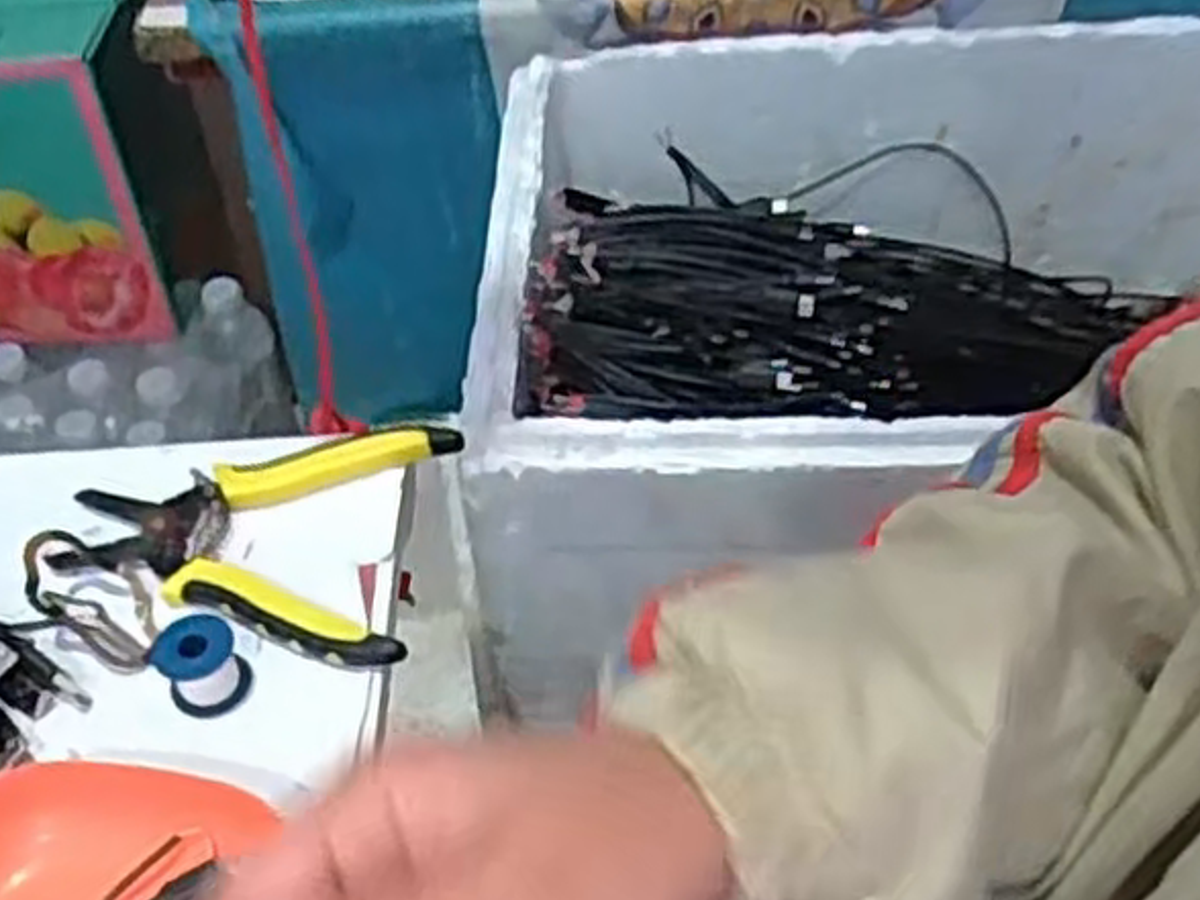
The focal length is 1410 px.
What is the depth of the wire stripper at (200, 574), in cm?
56.7
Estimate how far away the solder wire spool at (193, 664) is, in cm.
52.2
